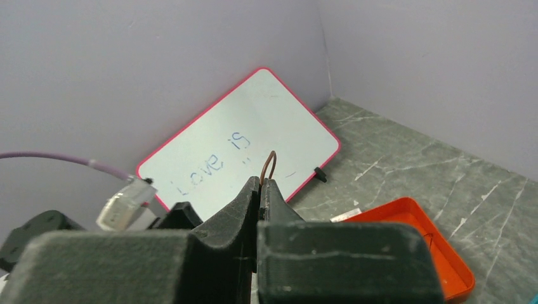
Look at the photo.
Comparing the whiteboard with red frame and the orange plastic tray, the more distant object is the whiteboard with red frame.
